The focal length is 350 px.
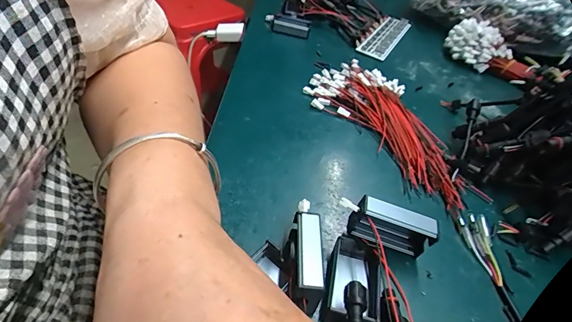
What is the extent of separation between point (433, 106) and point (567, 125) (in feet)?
0.460

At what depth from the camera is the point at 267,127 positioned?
0.326 metres

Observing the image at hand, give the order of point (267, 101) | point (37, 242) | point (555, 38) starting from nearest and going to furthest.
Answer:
point (37, 242) → point (267, 101) → point (555, 38)

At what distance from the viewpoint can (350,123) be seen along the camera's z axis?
13.76 inches

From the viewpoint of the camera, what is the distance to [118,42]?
0.237 m

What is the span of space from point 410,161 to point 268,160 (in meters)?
0.124

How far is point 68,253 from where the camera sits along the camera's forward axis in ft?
0.768

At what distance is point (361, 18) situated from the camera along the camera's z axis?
54.5cm

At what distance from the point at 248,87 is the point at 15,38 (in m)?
0.247

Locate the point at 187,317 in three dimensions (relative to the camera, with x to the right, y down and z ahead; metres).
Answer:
(-0.030, 0.047, 0.106)

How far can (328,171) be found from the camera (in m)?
0.297

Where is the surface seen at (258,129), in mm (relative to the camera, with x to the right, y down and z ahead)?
(-25, -29, 323)

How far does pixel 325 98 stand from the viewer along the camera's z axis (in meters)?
0.367

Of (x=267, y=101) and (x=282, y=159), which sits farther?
(x=267, y=101)

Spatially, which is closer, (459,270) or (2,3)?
(2,3)

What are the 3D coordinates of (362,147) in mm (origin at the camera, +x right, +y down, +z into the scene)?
(70, -12, 323)

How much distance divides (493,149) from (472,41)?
24.0cm

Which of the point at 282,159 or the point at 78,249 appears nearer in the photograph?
the point at 78,249

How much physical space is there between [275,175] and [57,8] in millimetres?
176

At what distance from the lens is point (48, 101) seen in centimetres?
16.6

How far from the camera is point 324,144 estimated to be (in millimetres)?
321

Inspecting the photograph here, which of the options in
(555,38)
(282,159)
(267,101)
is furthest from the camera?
(555,38)

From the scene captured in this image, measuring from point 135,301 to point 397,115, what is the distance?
0.979 feet
